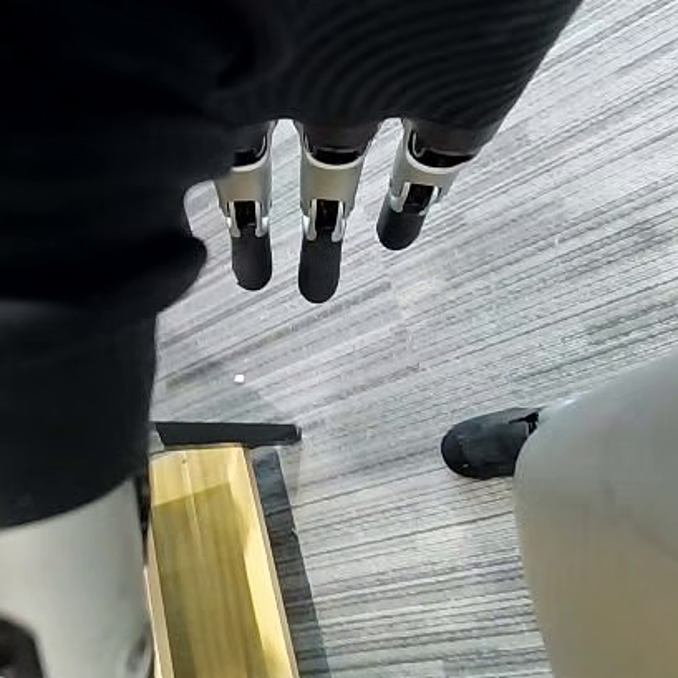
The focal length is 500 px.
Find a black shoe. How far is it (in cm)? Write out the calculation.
Pixel: (483, 445)
Opposite edges: (489, 415), (489, 478)
Apparent size = 478 − 415 = 63 px
Real size ≈ 6.5 cm
Distance = focal length × real size ÷ apparent size = 500 × 6.5 ÷ 63 = 51.6 cm
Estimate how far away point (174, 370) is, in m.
0.792
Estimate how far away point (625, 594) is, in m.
0.122
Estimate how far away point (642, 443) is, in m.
0.130
